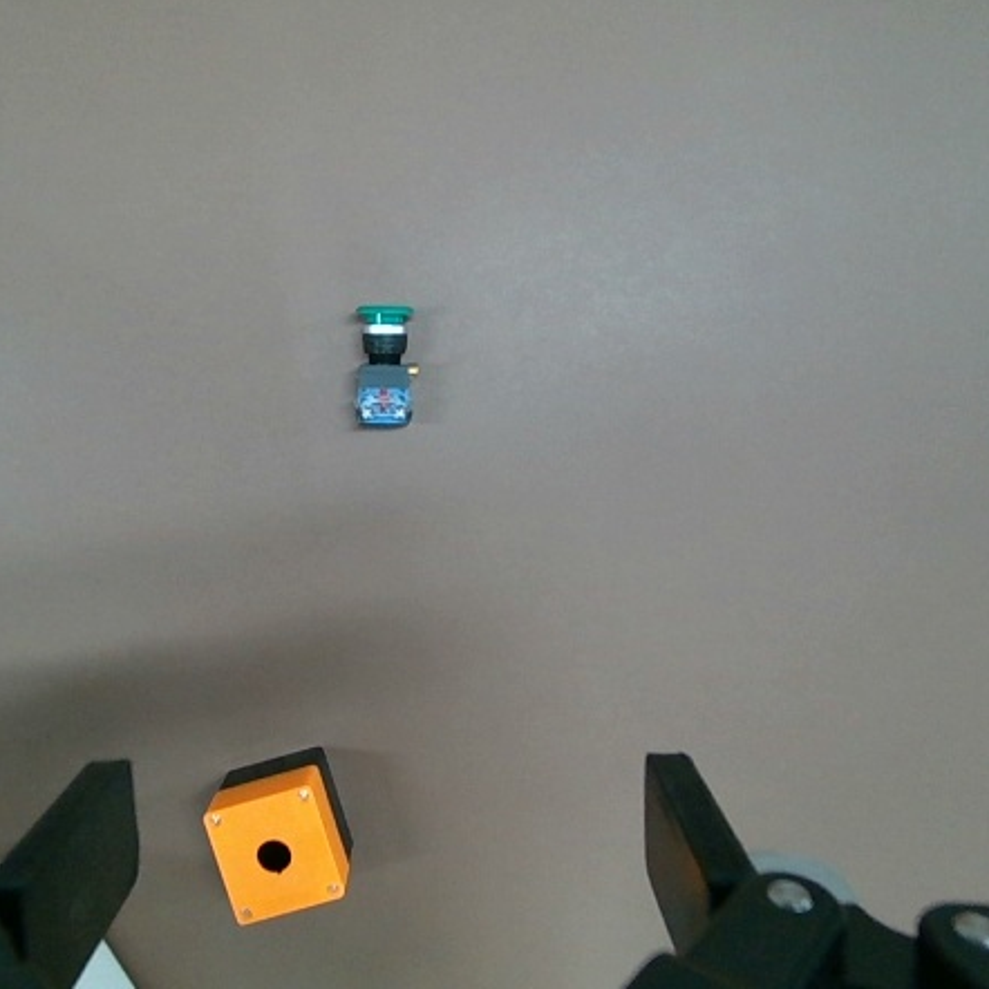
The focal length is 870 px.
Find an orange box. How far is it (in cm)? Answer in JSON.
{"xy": [276, 826], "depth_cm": 54.7}
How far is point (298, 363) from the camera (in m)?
0.584
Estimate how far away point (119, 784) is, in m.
0.155
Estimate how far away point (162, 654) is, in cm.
60.1
